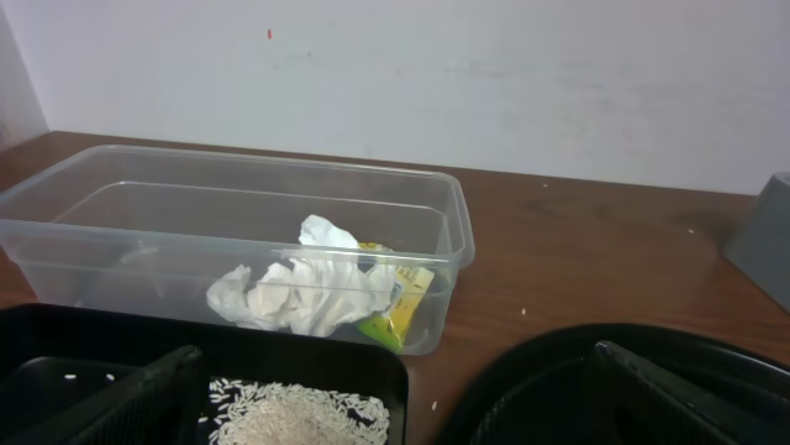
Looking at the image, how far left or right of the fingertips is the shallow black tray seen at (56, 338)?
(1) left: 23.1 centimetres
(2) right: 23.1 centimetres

(1) left: 23.1 centimetres

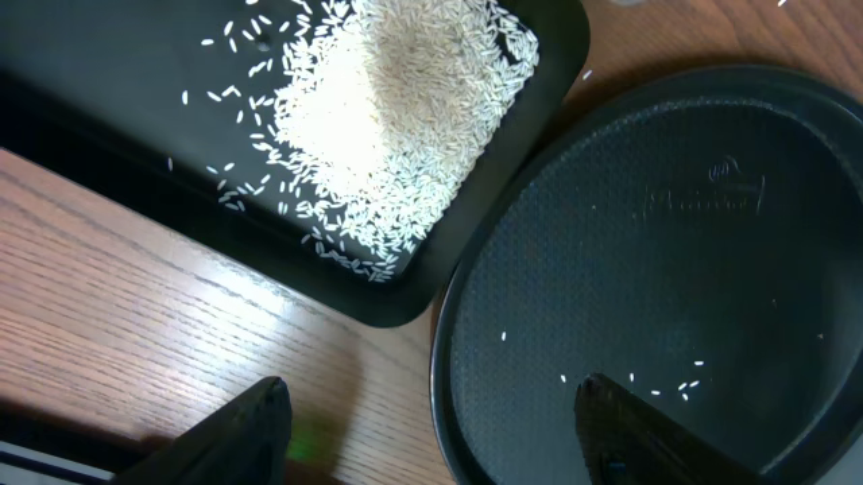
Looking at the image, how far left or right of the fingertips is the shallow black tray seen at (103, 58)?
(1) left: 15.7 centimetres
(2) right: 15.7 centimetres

(1) left: 15.7 centimetres

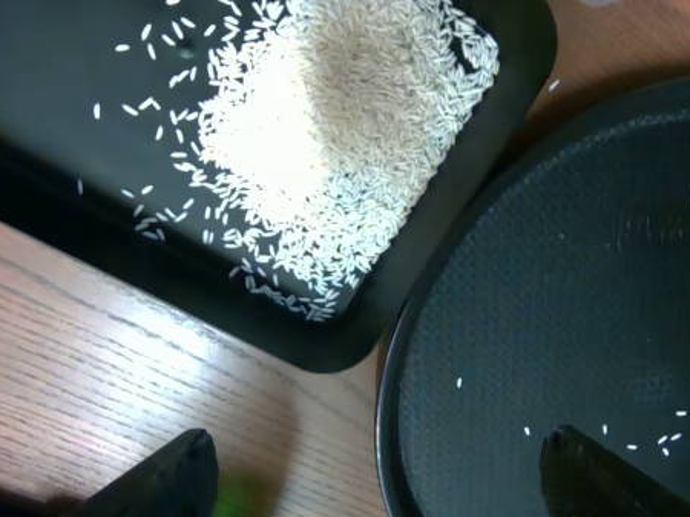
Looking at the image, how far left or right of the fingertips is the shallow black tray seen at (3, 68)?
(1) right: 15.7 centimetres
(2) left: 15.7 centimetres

(2) left: 15.7 centimetres

